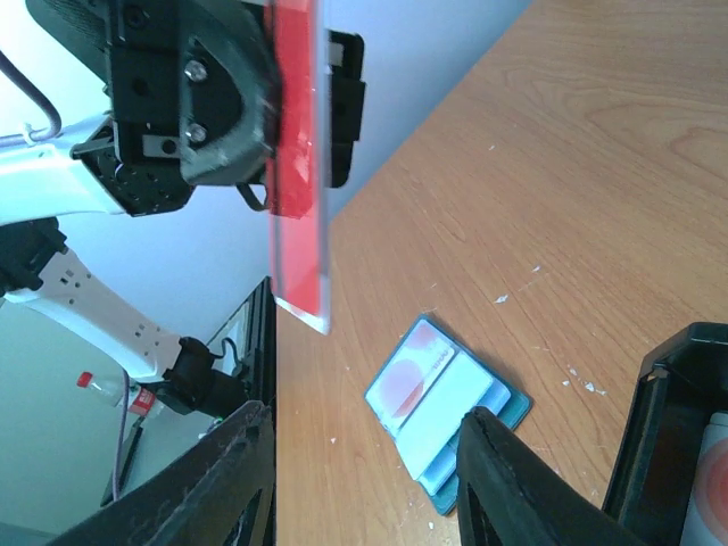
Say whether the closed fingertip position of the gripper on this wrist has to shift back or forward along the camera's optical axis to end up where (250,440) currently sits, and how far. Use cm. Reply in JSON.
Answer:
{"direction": "back", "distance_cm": 1.8}

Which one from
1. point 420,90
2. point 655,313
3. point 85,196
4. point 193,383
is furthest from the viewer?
point 420,90

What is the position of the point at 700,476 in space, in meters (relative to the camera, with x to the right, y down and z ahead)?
(0.162, 0.099, 0.212)

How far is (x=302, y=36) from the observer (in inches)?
3.75

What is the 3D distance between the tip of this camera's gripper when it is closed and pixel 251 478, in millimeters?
27

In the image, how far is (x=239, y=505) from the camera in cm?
7.5

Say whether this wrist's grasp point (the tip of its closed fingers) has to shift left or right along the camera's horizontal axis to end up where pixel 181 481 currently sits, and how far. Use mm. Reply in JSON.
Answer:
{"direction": "left", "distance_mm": 26}

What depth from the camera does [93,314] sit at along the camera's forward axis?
19.08 inches

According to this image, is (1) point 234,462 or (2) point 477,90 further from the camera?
(2) point 477,90

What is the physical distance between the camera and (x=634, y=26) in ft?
1.448

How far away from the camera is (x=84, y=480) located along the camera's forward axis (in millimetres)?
1163

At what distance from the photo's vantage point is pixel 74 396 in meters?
1.014

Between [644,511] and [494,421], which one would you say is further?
[644,511]

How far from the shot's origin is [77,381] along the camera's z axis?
933 mm

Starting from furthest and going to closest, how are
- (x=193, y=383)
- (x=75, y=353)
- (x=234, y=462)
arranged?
(x=75, y=353) → (x=193, y=383) → (x=234, y=462)

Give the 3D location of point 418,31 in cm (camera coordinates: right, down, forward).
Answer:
(8.8, -38.5, 71.0)

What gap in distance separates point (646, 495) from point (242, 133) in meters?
0.226

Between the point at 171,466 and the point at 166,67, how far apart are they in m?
0.160

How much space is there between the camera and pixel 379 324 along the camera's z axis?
50.8 centimetres

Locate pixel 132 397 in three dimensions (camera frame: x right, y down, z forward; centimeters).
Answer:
(-49.9, 27.3, 95.3)

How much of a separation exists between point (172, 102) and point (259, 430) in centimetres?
14.8

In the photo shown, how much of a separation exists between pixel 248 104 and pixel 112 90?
0.284ft

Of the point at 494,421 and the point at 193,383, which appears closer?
the point at 494,421

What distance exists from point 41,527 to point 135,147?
153.0cm

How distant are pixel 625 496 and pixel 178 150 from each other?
252mm

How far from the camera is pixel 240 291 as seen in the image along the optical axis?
3.047 feet

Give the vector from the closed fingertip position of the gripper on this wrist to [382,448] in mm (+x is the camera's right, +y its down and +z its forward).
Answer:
(16, 127, 302)
